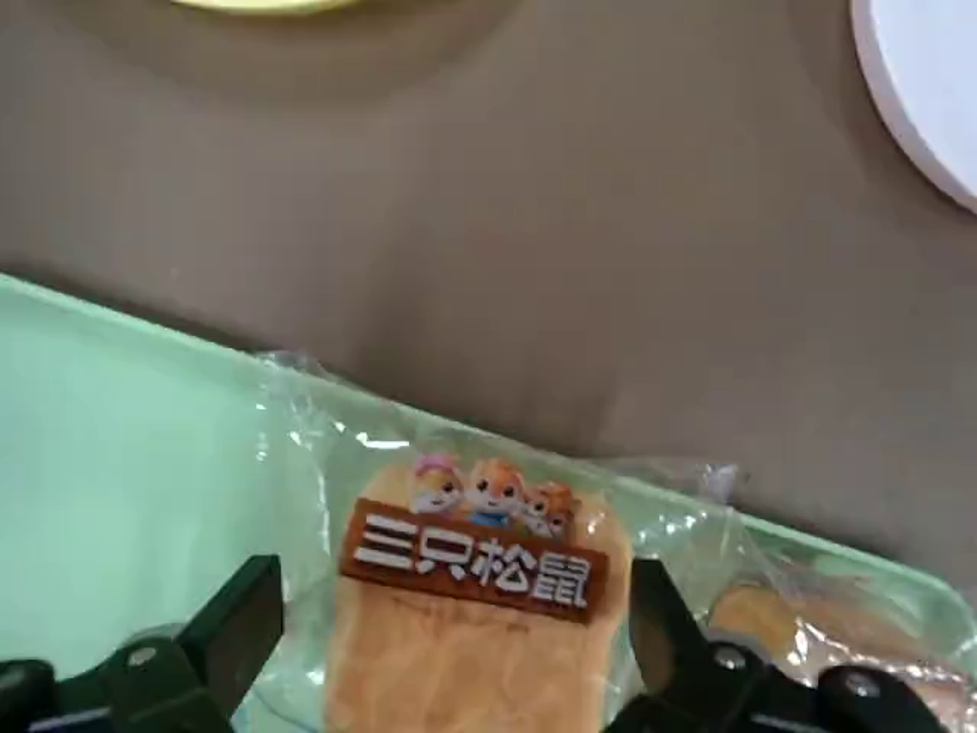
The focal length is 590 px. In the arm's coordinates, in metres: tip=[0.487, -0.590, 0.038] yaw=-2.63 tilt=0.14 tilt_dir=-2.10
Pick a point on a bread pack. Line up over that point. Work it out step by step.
Bread pack: pixel (475, 643)
Spot straight below the gripper: (459, 566)
Offset right in the image ~ 0.003 m
Offset up in the image ~ -0.017 m
Image right, in the arm's axes = (cos(yaw), sin(yaw)) = (cos(-2.63), sin(-2.63)) = (-0.872, -0.490)
Image up, in the arm's axes = (-sin(yaw), cos(yaw)) = (0.490, -0.872)
Move = offset right * image right + offset up * image up = 0.003 * (-0.872, -0.490) + (-0.017) * (0.490, -0.872) = (-0.011, 0.013) m
New position = tip + move = (0.487, -0.590) + (-0.011, 0.013) = (0.476, -0.577) m
Distance to move = sqrt((-0.011)**2 + 0.013**2) = 0.017 m
Already lined up (within 0.02 m)? 0.017 < 0.02, so yes
